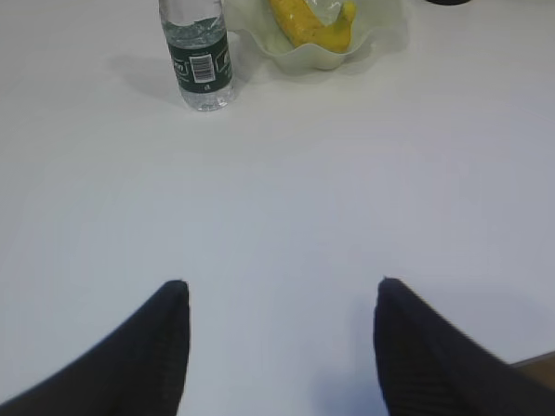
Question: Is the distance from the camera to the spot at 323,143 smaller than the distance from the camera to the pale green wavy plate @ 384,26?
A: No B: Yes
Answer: B: Yes

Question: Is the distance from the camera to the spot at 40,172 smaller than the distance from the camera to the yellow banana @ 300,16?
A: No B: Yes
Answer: B: Yes

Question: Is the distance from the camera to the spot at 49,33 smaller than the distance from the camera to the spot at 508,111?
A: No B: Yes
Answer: A: No

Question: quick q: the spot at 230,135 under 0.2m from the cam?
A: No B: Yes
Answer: A: No

